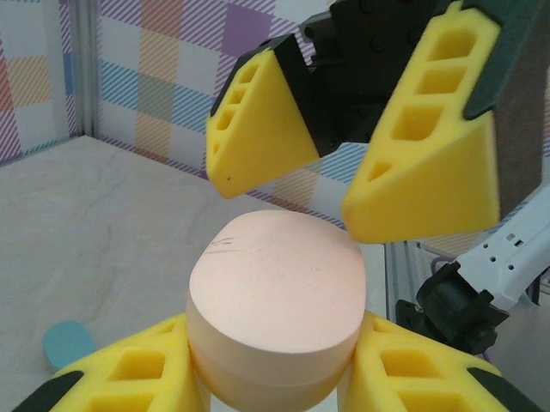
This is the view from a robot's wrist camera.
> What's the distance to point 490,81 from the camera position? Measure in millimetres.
The camera is 73 millimetres from point 490,81.
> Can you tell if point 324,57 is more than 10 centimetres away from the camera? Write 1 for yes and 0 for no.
1
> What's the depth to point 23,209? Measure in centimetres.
It's 52.0 centimetres away.
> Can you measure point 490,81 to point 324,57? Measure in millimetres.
Roughly 109 millimetres.
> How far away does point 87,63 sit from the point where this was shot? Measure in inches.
Somewhere near 28.1 inches.
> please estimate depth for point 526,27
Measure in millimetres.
Its depth is about 73 millimetres.
